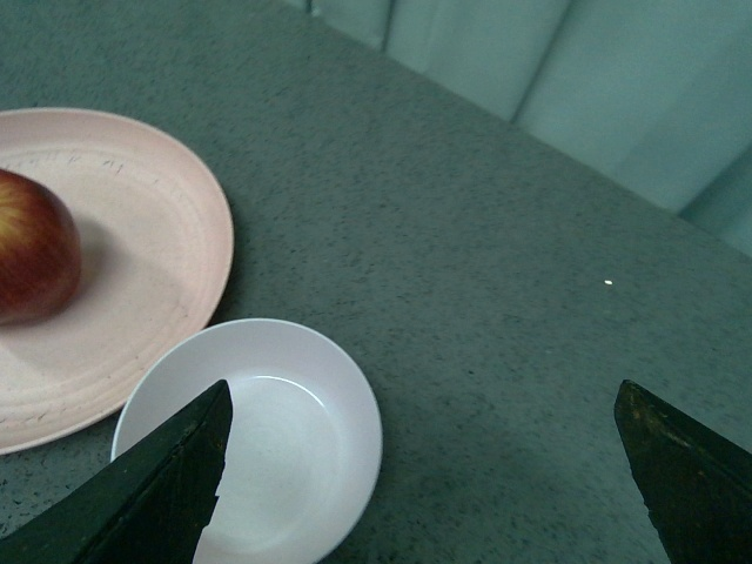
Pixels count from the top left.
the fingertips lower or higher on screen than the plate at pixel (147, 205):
lower
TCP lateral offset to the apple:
17.9 cm left
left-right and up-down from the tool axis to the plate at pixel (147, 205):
16.8 cm left, then 4.3 cm down
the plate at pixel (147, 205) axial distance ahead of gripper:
23.3 cm
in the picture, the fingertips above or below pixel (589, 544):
above
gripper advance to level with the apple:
13.9 cm
